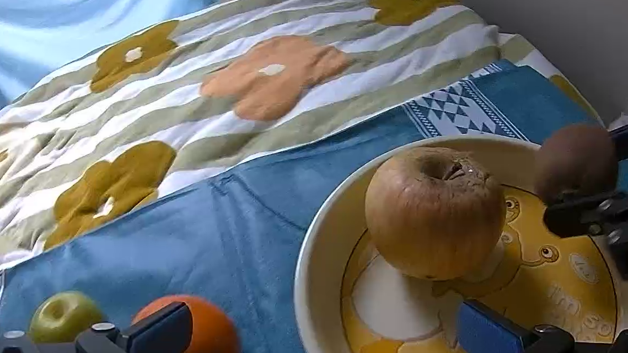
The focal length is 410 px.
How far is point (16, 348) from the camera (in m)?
0.076
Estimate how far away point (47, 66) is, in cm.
119.4
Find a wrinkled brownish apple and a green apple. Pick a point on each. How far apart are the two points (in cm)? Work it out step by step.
Wrinkled brownish apple: at (433, 208), depth ~ 18.3 cm
Green apple: at (65, 315), depth ~ 20.2 cm
Gap in the image plane ~ 21.0 cm
Depth gap = 20.2 - 18.3 = 1.9 cm
Straight-line distance = sqrt(gap in the image plane**2 + depth gap**2) = sqrt(21.0**2 + 1.9**2) = 21.1 cm
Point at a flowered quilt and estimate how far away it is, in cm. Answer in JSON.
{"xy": [280, 67], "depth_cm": 77.2}
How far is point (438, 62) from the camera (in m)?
0.685
